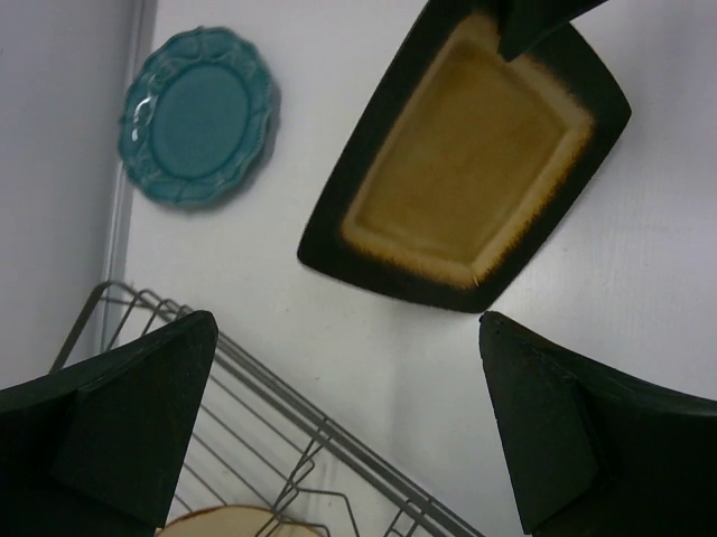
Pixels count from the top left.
Prompt: Fingertips to the dish rack at <267, 450>: how far? No need to be exact.
Response: about 320 mm

Prompt: Fingertips to the square amber plate at <474, 148>: how far? No need to be exact.
Response: about 178 mm

Prompt: Fingertips to the pale aqua plate at <197, 103>: how far? No need to be exact.
Response: about 430 mm

